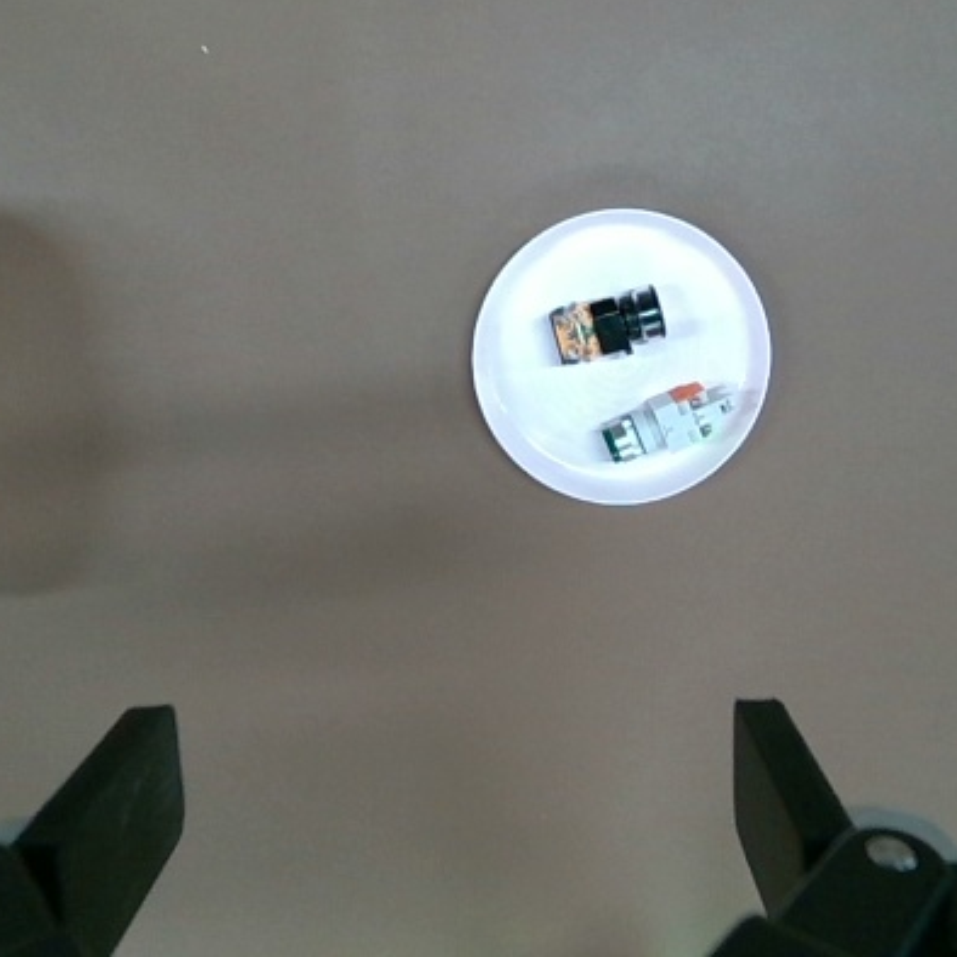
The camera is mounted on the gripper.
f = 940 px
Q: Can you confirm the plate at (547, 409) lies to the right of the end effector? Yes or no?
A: Yes.
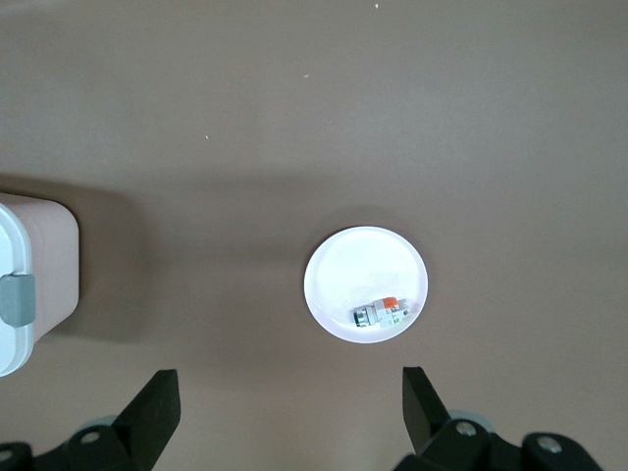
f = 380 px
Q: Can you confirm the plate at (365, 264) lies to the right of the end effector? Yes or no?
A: Yes.
